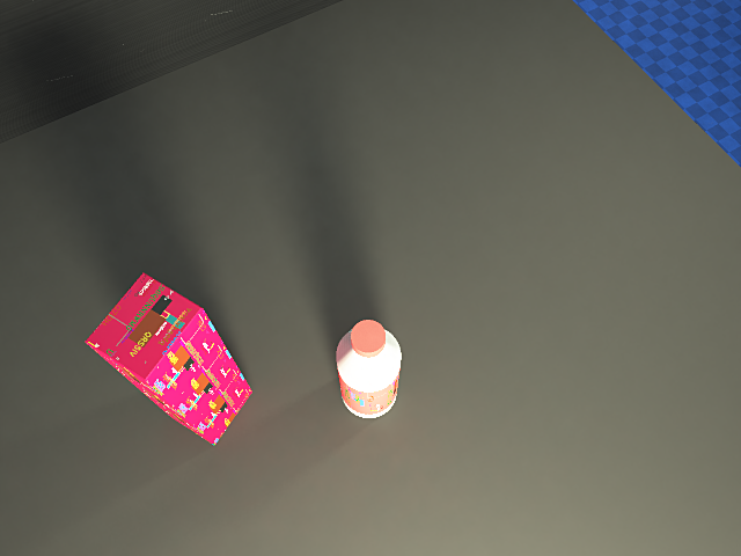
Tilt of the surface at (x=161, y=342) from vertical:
90°
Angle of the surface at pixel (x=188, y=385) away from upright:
0°
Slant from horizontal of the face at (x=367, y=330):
0°
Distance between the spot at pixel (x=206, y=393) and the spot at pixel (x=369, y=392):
0.149 metres
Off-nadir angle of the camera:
26°
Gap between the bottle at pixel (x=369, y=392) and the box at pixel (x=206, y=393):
0.096 metres
